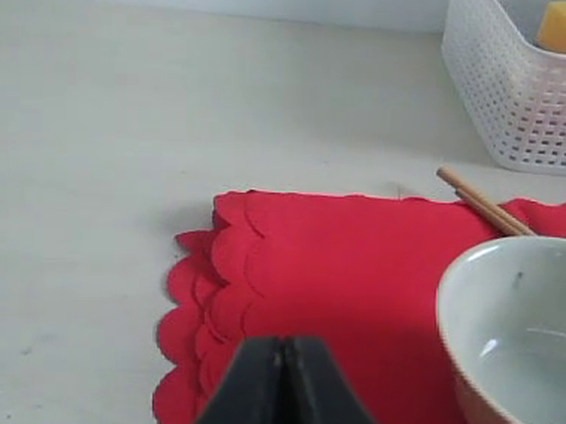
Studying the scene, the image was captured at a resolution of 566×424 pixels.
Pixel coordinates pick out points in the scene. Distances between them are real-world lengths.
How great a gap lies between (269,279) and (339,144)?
158 millimetres

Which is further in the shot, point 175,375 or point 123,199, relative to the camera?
point 123,199

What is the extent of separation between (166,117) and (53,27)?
6.42 inches

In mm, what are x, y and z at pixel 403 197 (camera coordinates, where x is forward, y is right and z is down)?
(462, 76, -9)

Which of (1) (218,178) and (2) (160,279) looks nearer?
(2) (160,279)

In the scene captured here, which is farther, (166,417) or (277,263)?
(277,263)

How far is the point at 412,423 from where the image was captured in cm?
32.0

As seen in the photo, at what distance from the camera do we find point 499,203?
0.47 meters

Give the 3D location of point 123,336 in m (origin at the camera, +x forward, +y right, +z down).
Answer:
(0.346, -0.075, 0.058)

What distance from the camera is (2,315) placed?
13.74 inches

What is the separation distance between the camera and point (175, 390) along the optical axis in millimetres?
324

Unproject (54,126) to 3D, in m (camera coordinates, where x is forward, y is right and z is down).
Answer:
(0.482, -0.150, -0.056)

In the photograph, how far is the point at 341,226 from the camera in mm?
416

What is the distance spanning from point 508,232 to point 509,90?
106 millimetres

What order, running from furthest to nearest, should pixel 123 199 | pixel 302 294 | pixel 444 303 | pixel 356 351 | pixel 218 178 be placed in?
pixel 218 178 → pixel 123 199 → pixel 302 294 → pixel 356 351 → pixel 444 303

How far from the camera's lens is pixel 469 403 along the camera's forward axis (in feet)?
0.95

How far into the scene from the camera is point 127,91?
53.0 centimetres

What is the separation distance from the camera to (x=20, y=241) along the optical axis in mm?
391

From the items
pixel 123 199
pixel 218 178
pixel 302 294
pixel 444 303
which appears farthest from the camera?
pixel 218 178

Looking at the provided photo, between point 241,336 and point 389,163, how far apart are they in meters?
0.19

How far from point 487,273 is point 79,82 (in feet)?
1.09

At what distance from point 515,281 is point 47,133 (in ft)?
0.99

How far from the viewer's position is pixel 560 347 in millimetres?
360
